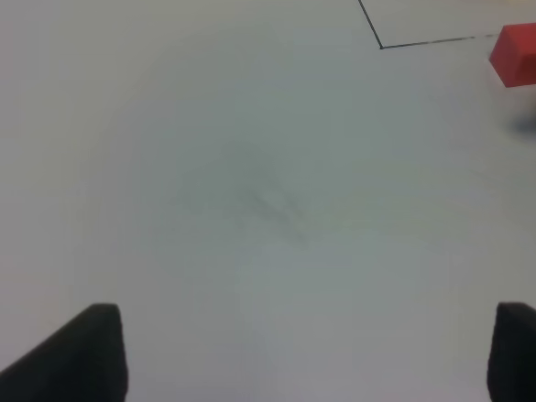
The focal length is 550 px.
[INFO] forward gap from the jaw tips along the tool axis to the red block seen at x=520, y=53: 29 centimetres
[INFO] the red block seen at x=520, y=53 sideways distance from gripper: 15 centimetres to the right
